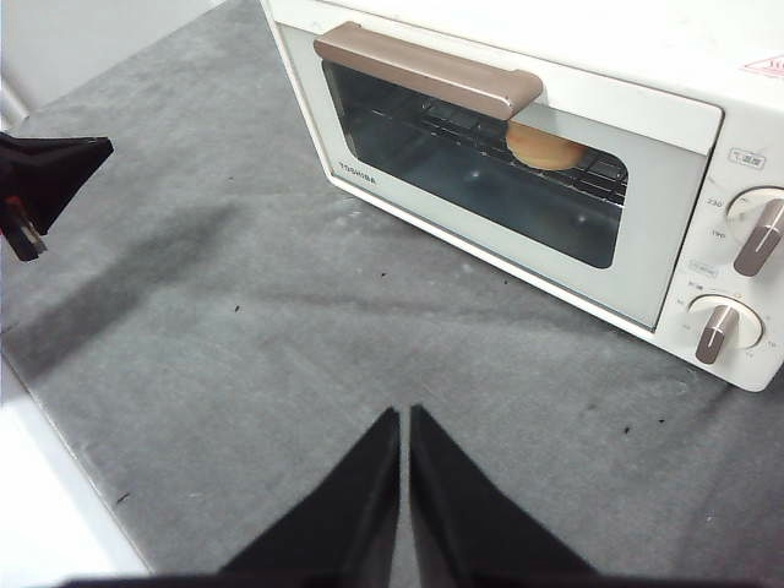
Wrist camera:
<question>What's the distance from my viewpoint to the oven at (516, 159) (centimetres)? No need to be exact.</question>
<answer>35 cm.</answer>
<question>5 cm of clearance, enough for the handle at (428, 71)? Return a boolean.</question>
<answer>True</answer>
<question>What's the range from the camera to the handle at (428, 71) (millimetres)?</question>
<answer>279 mm.</answer>
